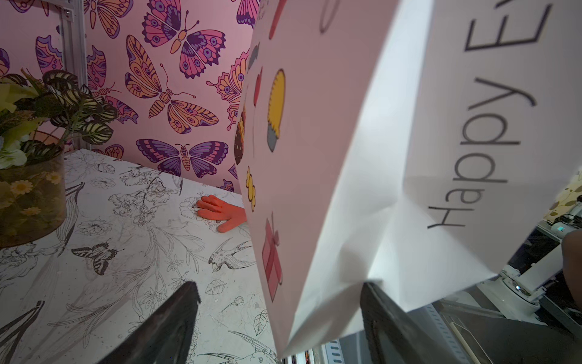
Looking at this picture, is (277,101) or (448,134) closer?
(448,134)

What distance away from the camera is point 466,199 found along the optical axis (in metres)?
0.074

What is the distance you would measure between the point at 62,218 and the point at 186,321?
22.75 inches

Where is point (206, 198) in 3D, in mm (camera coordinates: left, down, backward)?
(236, 59, -647)

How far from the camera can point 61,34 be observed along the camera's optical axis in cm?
54.3

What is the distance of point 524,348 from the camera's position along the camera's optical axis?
0.568 meters

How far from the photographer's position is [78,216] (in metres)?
0.481

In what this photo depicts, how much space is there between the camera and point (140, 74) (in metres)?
0.621

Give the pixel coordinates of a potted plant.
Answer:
(31, 188)

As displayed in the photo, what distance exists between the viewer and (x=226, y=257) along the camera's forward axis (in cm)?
52.6

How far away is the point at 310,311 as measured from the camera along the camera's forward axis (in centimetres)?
9.0

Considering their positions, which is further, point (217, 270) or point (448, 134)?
point (217, 270)

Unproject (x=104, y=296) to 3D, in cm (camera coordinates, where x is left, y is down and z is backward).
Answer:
(32.2, 20.1, -37.1)

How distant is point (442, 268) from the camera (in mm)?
92

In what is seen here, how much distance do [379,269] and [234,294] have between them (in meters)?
0.445

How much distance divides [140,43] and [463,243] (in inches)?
31.41

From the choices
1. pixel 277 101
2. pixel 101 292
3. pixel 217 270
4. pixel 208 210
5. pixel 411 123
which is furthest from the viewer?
pixel 208 210

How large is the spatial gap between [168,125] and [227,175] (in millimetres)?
251
